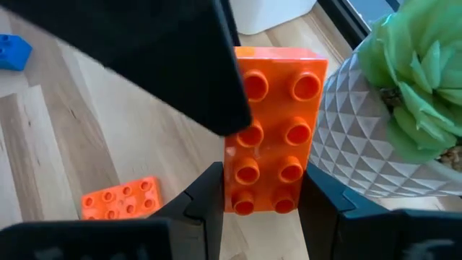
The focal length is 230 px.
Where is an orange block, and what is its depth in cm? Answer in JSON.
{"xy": [274, 130], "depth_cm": 8.0}
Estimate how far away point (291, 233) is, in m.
0.231
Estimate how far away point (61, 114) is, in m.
0.245
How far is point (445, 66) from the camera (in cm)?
11.7
